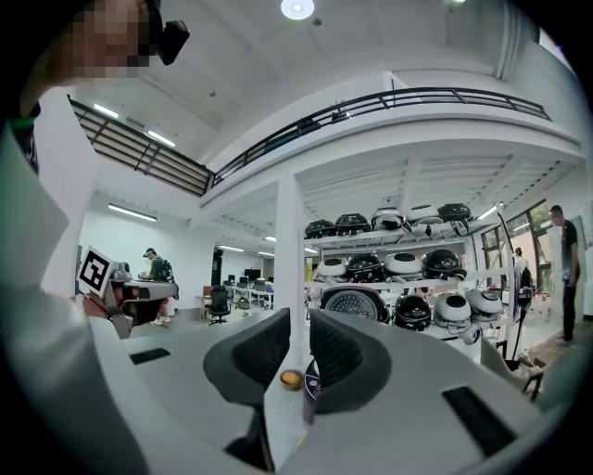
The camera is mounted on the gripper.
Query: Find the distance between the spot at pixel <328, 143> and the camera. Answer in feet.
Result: 4.5
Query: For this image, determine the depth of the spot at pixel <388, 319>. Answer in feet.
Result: 3.4
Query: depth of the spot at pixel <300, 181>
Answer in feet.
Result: 5.5
